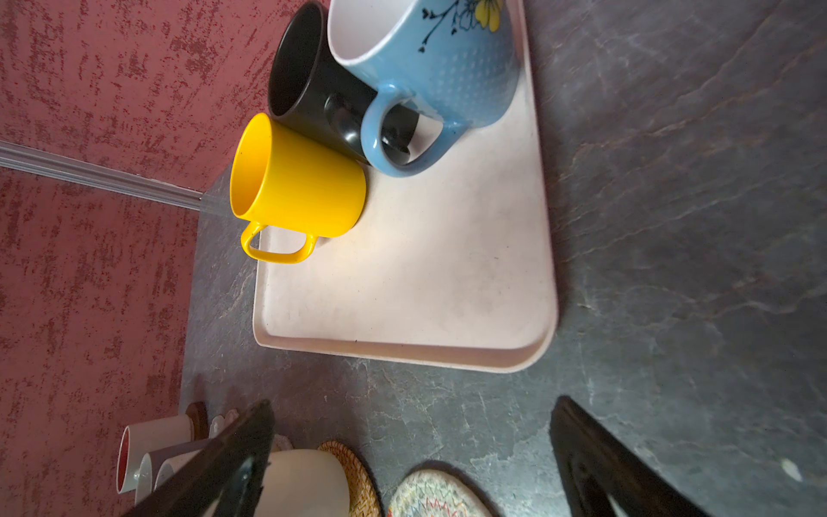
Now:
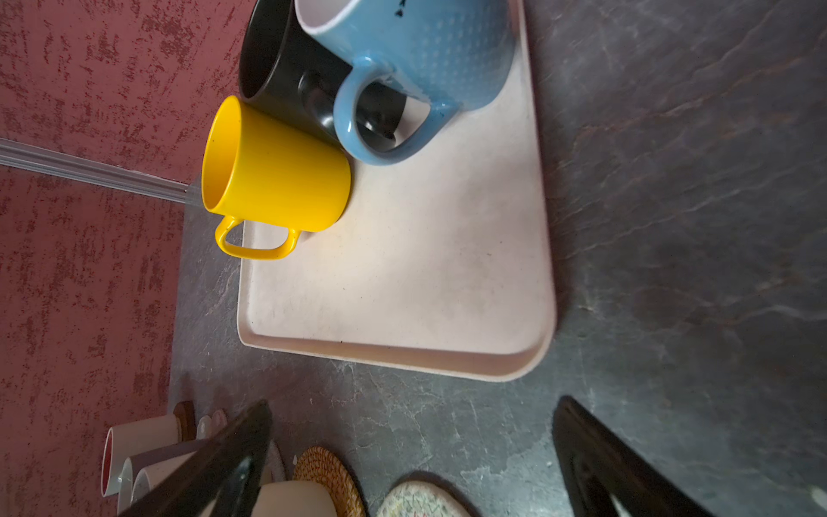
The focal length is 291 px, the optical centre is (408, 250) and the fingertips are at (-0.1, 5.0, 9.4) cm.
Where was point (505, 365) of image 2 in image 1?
[511, 358]
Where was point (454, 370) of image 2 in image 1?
[464, 364]
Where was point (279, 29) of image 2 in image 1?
[309, 57]
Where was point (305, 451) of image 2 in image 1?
[320, 446]
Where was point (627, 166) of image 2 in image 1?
[620, 179]
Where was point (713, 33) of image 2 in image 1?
[693, 65]
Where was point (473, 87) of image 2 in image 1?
[482, 107]
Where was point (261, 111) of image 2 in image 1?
[289, 127]
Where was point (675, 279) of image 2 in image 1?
[663, 279]
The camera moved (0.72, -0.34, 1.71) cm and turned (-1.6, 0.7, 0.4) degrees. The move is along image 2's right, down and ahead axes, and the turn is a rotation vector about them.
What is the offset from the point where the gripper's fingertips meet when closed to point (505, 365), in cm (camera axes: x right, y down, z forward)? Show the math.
Match in image 1: (511, 358)
Lens distortion: small
Corrected for the turn = (511, 358) rotated by (1.6, -0.7, -0.4) degrees = (507, 348)
Shift in y = 348 - 365 = -17 px
Pixels from centre = 348 - 250 = 98 px
Depth = (focal length · move down - pixels from centre · move ahead) / shift = (291 · (-0.34) - 98 · 1.71) / (-17) = (-98.94 - 167.58) / (-17) = -266.52 / (-17) = 15.7 cm
Right of the camera ≈ 5.2 cm
Down from the camera ≈ 5.8 cm
Offset = (right, down, depth) - fingertips = (5.2, 5.8, 15.7) - (-0.1, 5.0, 9.4) = (5.3, 0.8, 6.3) cm
Between the fingers? no
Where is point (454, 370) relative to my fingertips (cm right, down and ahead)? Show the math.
Match in image 1: (464, 364)
Lens distortion: small
Corrected for the turn = (464, 364) rotated by (1.6, -0.7, -0.4) degrees = (461, 354)
Shift in y = 354 - 370 = -16 px
Pixels from centre = 354 - 250 = 104 px
Depth = (focal length · move down - pixels from centre · move ahead) / shift = (291 · (-0.34) - 104 · 1.71) / (-16) = (-98.94 - 177.84) / (-16) = -276.78 / (-16) = 17.3 cm
Right of the camera ≈ 2.7 cm
Down from the camera ≈ 6.7 cm
Offset = (right, down, depth) - fingertips = (2.7, 6.7, 17.3) - (-0.1, 5.0, 9.4) = (2.8, 1.7, 7.9) cm
Between the fingers? no
